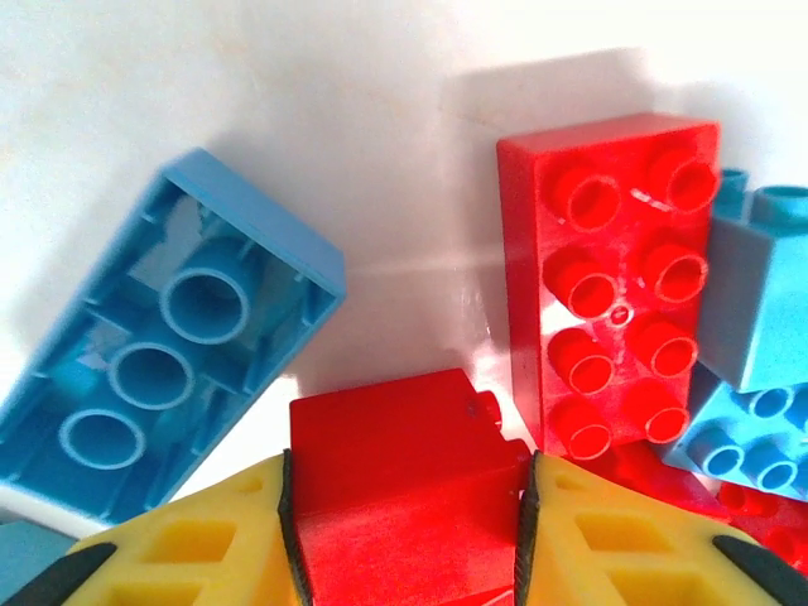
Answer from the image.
For a viewer looking at a mirror reflection of this photo, which item sits on the left-hand side, the light-blue lego at 245,303 or the red lego at 607,198? Answer: The red lego
If a robot told to pick up whichever of the light-blue lego at 245,303 or the red lego at 607,198 is on the right grabbed the wrong one, which did it grab? Answer: The light-blue lego
If this image loads line by line from the bottom up, which of the red lego at 607,198 or the light-blue lego at 245,303 appears on screen first? Answer: The light-blue lego
